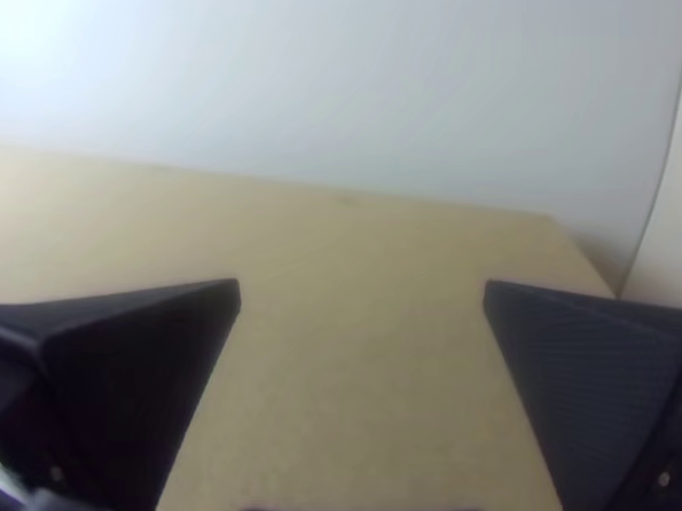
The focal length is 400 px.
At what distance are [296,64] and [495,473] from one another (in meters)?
0.609

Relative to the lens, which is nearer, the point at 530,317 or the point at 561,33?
the point at 530,317

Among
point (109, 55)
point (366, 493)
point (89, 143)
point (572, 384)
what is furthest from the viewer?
point (89, 143)

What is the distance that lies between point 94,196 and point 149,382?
0.504 meters

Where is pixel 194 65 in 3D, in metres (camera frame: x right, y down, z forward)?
(-0.266, -0.323, 0.602)

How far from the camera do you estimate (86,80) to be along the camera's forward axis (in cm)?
63.7

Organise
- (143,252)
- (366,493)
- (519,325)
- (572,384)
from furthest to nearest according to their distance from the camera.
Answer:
1. (143,252)
2. (366,493)
3. (519,325)
4. (572,384)

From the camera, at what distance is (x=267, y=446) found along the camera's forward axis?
0.207m

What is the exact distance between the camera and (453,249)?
0.429 metres

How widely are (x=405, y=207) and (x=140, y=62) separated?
55.8 cm

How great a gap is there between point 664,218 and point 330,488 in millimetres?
818

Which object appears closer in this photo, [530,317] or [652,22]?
[530,317]

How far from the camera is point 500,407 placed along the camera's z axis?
23.7 cm

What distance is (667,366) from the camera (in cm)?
4.2

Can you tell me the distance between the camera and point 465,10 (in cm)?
50.8

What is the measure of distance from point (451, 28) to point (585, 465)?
0.624 metres

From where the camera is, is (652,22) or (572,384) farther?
(652,22)

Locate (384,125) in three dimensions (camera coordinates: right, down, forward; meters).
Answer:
(0.070, -0.210, 0.612)

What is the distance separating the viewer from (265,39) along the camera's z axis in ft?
1.862

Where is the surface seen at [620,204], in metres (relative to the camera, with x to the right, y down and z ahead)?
(0.539, -0.078, 0.619)

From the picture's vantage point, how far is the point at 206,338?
93mm

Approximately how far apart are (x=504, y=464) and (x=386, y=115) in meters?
0.540

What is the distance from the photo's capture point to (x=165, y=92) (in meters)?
0.630
